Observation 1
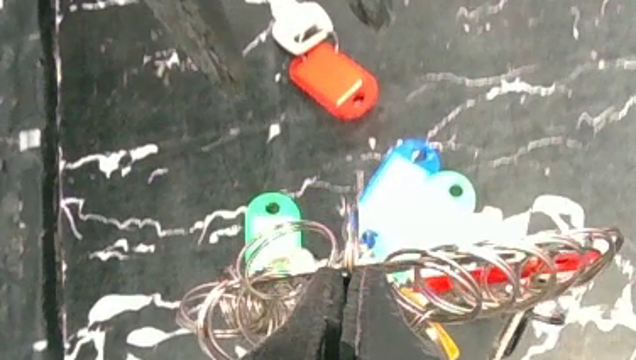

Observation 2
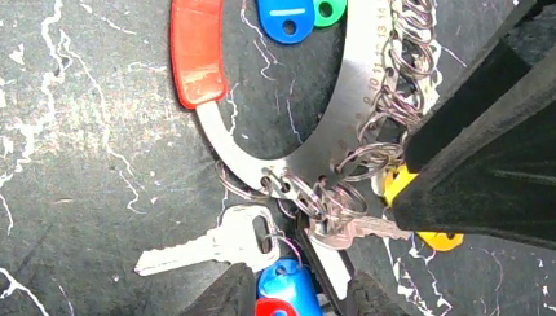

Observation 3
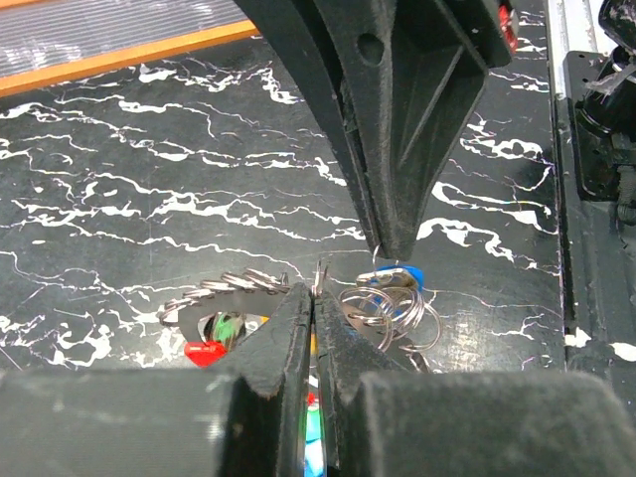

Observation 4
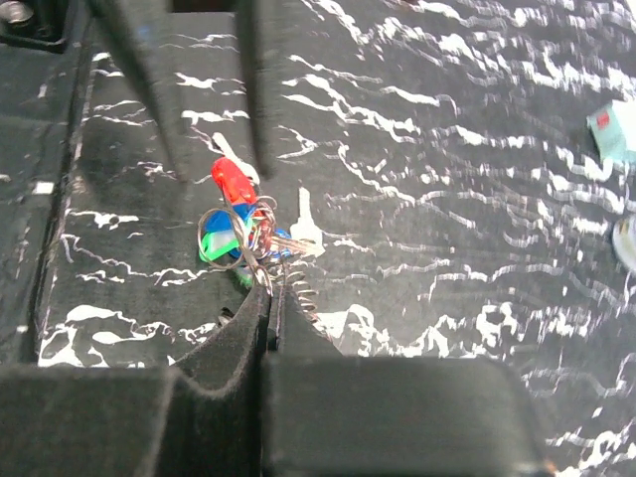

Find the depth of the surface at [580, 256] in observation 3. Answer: approximately 13.0 inches
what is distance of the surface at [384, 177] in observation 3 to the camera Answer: approximately 5.8 inches
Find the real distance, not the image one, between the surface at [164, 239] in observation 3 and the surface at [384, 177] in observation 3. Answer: approximately 9.9 inches
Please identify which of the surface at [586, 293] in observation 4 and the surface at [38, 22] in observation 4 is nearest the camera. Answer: the surface at [38, 22] in observation 4
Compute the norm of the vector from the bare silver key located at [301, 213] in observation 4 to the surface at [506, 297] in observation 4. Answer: approximately 7.5 inches
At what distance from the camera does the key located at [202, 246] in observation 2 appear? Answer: approximately 7.9 inches
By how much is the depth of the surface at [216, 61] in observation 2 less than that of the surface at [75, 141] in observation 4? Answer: 3.3 inches
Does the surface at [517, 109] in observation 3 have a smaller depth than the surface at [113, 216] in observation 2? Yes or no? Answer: no
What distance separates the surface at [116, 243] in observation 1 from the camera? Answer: approximately 12.5 inches
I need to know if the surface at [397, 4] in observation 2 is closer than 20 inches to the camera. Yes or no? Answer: yes
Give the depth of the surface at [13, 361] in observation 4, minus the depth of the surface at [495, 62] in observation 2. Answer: 2.5 inches
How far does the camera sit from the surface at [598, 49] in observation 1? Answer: approximately 11.8 inches
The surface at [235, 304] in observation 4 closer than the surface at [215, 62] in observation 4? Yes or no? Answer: yes
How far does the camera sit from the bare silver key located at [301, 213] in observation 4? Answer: approximately 13.1 inches
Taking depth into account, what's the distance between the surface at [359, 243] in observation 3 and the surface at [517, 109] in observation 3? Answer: approximately 8.8 inches
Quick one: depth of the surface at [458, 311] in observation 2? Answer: approximately 9.6 inches
